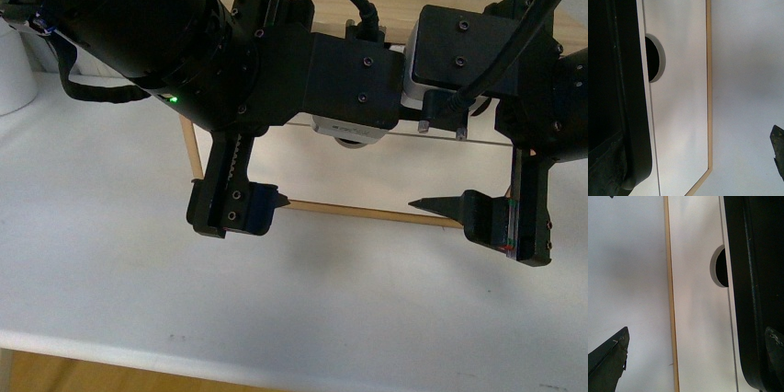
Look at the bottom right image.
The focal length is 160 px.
how much do i slide the jaws over and up or down so they're lined up on the handle @ x=761, y=277
Reply in plain English.
Answer:
That's 37 mm right and 34 mm up.
How far forward along the approach axis does the handle @ x=761, y=277 sit relative to the gripper's fingertips? Reply in plain English.
Answer:
6 mm in the pointing direction.
